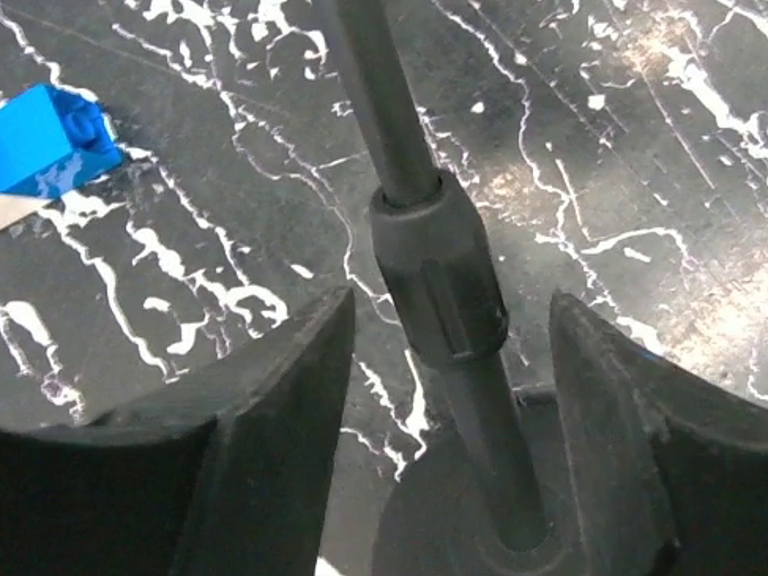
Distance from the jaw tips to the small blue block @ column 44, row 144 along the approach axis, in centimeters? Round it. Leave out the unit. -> 10
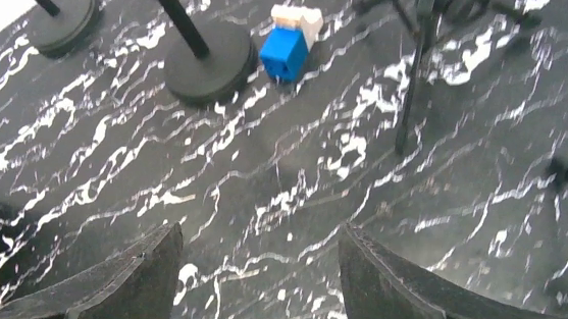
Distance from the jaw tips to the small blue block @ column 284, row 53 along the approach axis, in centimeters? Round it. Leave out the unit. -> 26
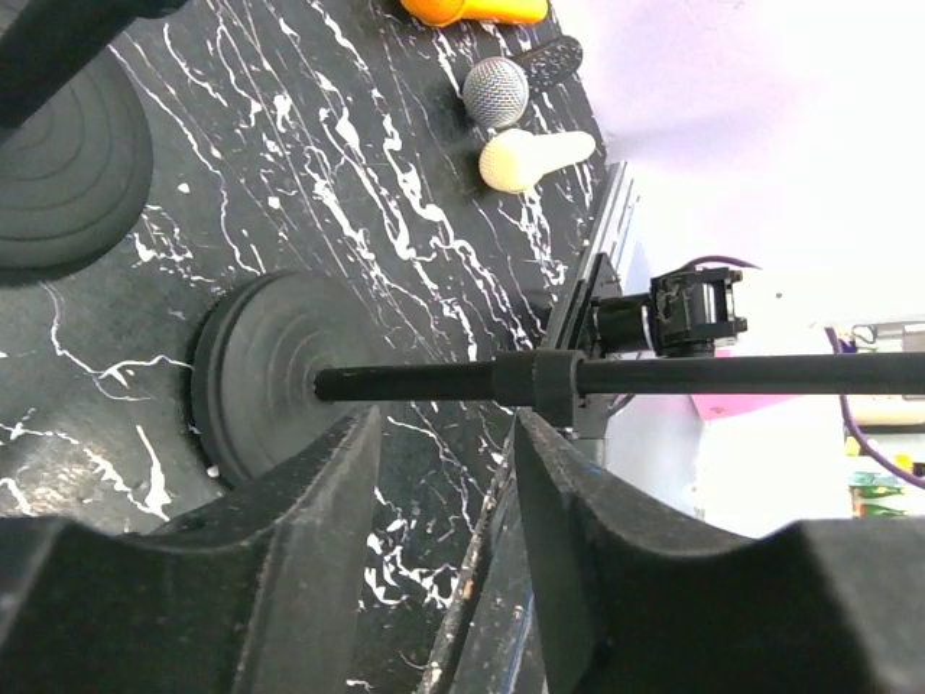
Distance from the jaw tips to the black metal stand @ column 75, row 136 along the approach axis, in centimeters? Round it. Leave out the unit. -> 11
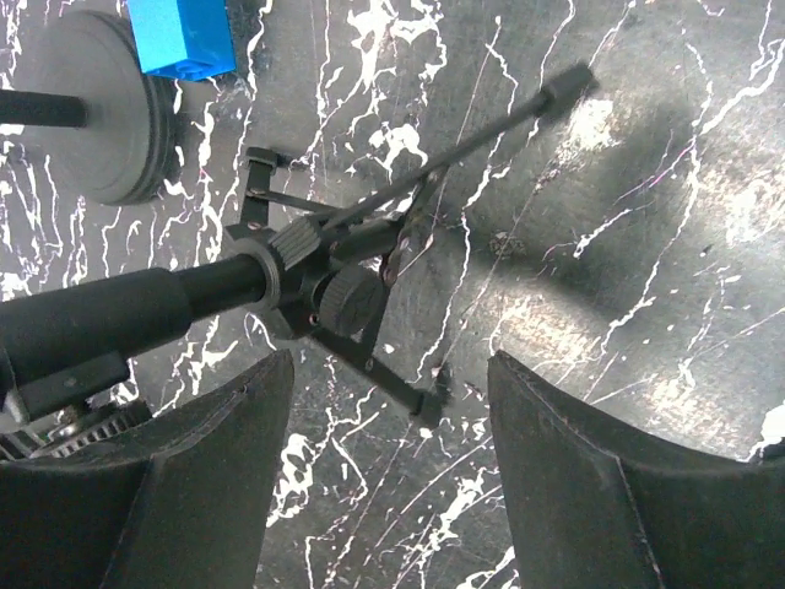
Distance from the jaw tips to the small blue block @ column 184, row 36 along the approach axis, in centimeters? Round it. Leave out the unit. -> 15
